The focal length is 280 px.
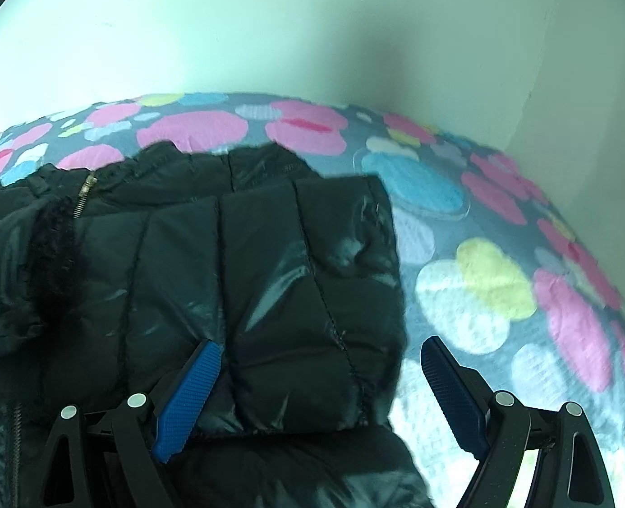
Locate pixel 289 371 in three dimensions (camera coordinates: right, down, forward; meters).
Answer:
(-0.010, 0.047, 0.105)

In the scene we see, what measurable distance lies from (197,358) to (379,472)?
81mm

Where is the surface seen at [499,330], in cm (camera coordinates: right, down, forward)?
(14.4, 5.7, 17.1)

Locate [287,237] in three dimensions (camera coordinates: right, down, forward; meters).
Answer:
(-0.013, -0.008, 0.144)

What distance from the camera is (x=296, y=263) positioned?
136 millimetres

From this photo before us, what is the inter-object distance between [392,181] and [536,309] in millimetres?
214

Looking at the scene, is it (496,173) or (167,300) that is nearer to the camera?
(167,300)

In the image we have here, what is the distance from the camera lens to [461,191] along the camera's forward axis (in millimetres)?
343

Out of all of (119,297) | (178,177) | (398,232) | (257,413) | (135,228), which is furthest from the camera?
(398,232)

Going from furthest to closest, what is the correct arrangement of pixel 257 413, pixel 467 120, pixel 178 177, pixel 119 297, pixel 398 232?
pixel 467 120 > pixel 398 232 > pixel 178 177 > pixel 119 297 > pixel 257 413

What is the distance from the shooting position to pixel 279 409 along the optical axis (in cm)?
9.4

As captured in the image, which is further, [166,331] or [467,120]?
[467,120]

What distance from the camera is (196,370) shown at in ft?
0.275

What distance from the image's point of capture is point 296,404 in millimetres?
95

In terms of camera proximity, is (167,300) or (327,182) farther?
(327,182)

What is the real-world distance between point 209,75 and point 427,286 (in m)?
0.557

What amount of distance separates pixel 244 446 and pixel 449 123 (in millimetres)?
769

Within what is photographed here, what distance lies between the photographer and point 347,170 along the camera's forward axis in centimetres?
30.6

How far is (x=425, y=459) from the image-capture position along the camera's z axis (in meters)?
0.102

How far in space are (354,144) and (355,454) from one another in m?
0.373

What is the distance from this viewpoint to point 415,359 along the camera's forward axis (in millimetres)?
147

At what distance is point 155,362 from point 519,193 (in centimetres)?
62.2

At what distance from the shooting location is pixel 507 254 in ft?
0.820
